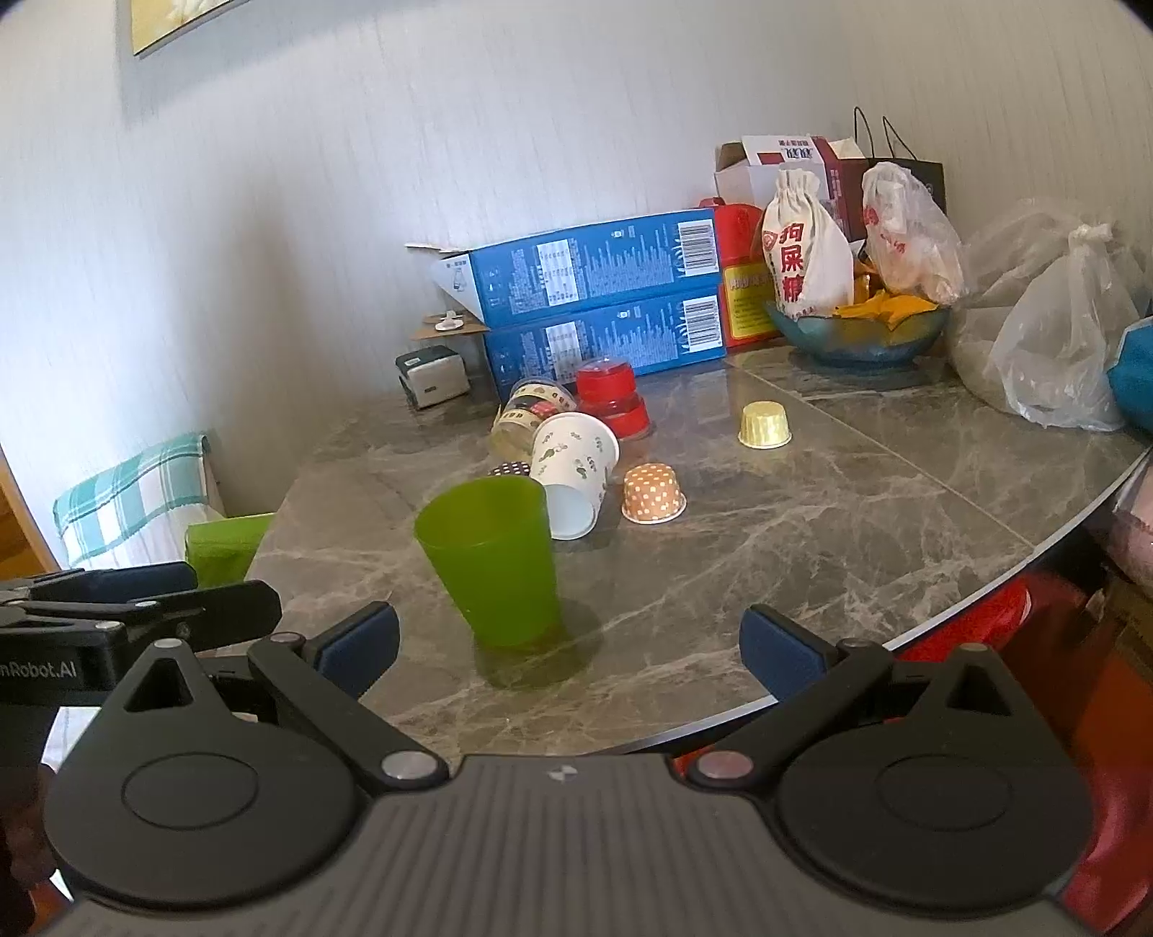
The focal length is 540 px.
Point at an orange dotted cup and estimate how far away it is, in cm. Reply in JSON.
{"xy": [654, 499], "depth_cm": 38.7}
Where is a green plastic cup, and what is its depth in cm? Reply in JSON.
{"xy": [490, 551], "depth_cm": 26.5}
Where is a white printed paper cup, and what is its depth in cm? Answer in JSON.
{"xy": [574, 450], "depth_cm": 39.2}
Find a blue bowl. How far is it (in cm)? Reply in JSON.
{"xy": [847, 343], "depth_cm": 52.8}
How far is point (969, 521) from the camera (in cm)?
29.9
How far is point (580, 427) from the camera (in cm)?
41.2
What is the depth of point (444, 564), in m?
0.274
